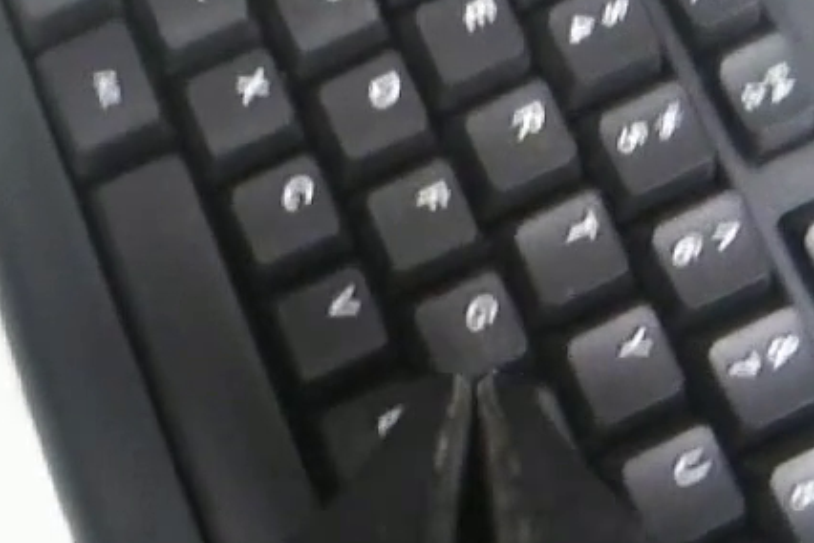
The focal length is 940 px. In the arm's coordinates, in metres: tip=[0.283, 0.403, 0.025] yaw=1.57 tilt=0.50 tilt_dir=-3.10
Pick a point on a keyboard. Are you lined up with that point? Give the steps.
Keyboard: at (329, 94)
Going straight down, the gripper lands at: (471, 474)
Gap right in the picture: about -0.023 m
Gap up in the picture: about 0.058 m
Picture right, in the arm's axes = (cos(yaw), sin(yaw)) = (cos(1.57), sin(1.57)) = (0.001, 1.000)
Picture up, in the arm's axes = (-sin(yaw), cos(yaw)) = (-1.000, 0.001)
Move = gap right * picture right + gap up * picture up = -0.023 * (0.001, 1.000) + 0.058 * (-1.000, 0.001) = (-0.058, -0.023) m
New position = tip + move = (0.283, 0.403) + (-0.058, -0.023) = (0.225, 0.380) m
Length of the move = sqrt((-0.058)^2 + (-0.023)^2) = 0.062 m
Lined up (within 0.02 m)? 0.062 >= 0.02, so no
